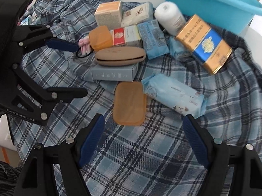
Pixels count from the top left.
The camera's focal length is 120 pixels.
The true width of the flat orange plastic lid at pixel (129, 104) is 4.3cm.
